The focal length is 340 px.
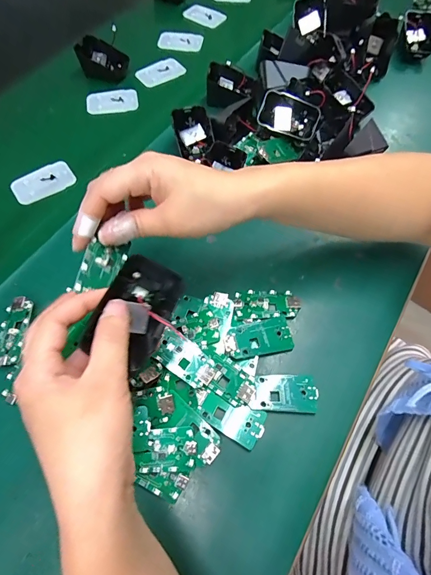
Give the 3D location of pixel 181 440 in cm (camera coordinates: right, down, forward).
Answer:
(-2.7, 12.2, 27.3)

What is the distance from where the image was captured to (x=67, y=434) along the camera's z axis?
0.169 meters

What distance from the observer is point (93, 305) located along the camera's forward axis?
224 millimetres

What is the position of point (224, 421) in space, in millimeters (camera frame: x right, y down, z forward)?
(7, 111, 284)

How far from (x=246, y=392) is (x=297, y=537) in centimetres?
11.4

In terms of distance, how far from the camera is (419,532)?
0.647 feet

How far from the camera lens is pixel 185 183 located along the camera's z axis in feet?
0.747

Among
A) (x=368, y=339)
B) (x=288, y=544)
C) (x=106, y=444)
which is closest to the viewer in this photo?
(x=106, y=444)

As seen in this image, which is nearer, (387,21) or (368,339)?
(368,339)

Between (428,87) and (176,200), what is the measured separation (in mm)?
500

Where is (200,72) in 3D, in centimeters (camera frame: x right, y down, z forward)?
(-2.3, -32.2, 51.4)

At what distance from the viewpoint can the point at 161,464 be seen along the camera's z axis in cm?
26.4

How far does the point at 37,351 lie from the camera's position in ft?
0.632

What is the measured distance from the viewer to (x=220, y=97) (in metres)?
0.447

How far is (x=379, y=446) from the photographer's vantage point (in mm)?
304

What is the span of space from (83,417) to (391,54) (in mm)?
611

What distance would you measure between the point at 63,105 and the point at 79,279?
14.26 inches

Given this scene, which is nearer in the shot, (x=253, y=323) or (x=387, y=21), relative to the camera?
(x=253, y=323)

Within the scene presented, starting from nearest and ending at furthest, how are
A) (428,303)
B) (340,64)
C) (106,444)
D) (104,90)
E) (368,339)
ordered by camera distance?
(106,444)
(368,339)
(340,64)
(104,90)
(428,303)

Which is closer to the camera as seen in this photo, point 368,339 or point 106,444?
point 106,444

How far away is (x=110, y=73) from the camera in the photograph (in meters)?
0.491

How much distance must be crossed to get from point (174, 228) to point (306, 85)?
0.335m

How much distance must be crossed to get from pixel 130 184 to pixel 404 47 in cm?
53.5
